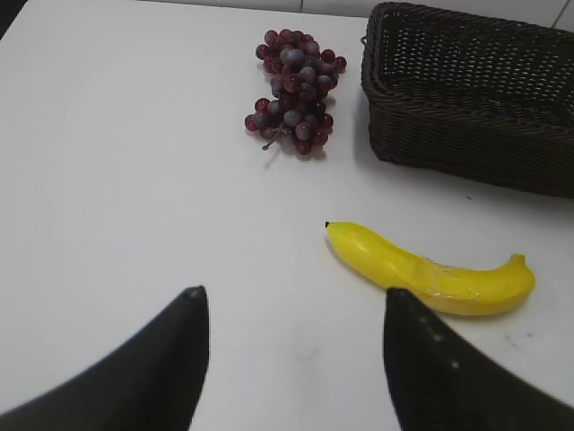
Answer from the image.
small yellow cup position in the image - Small yellow cup not visible.
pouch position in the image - No pouch visible.
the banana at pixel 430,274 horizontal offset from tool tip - Right: 0.11 meters.
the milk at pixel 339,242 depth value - Can't see any milk.
